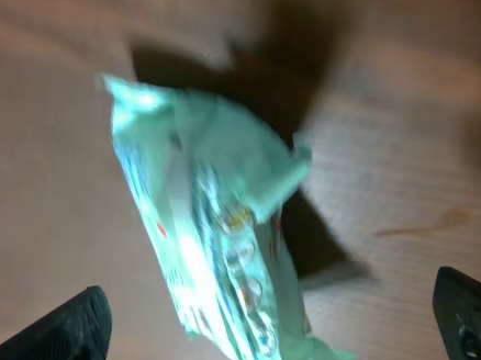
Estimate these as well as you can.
1. What move do the gripper fingers need, in their own frame, to reach the snack bag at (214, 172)?
Options: 1.2 centimetres to the left; 3.1 centimetres up; 1.8 centimetres forward | 1.2 centimetres to the left; 3.1 centimetres down; 1.8 centimetres forward
1.2 centimetres to the left; 3.1 centimetres up; 1.8 centimetres forward
